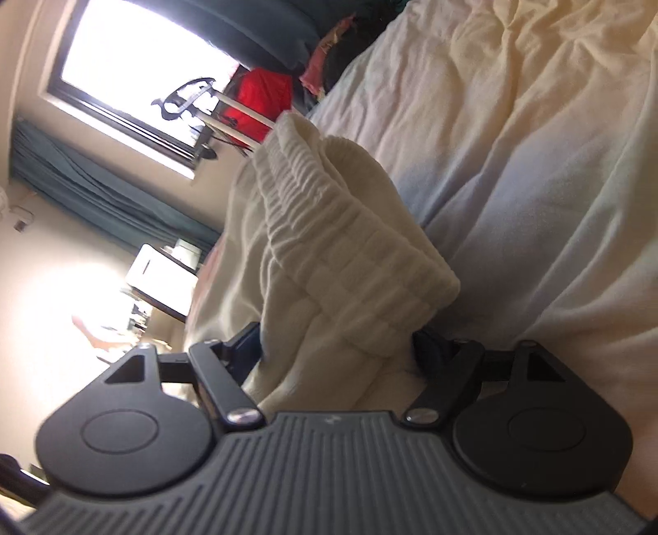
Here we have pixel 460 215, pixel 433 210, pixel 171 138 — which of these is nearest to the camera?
pixel 460 215

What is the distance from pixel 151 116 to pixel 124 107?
0.234 m

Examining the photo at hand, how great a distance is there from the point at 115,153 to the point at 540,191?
7.313 feet

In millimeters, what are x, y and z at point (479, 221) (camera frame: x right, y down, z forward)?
(78, -19, 153)

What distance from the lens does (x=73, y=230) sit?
1.658m

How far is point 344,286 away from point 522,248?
0.086 metres

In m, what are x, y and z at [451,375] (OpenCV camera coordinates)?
(0.031, 0.032, 0.073)

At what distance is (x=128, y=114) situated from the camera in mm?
1512

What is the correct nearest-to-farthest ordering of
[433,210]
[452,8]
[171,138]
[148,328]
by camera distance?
[433,210] → [452,8] → [148,328] → [171,138]

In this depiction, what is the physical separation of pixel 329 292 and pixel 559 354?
0.308 feet

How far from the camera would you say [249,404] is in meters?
0.062

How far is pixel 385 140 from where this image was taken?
0.281 metres

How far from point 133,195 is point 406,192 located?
2.063 meters

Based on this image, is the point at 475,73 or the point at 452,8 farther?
the point at 452,8

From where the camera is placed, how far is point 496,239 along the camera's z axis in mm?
138

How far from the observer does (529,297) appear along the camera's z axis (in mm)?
113

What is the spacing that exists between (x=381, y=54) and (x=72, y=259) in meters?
2.244

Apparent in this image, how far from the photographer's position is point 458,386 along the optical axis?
0.067 metres

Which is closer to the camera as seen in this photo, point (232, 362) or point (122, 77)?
point (232, 362)

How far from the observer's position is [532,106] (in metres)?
0.146

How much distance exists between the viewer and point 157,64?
1322 millimetres

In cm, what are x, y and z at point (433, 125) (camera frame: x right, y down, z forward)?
(8.0, -10.7, 22.8)

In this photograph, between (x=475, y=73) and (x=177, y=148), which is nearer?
(x=475, y=73)
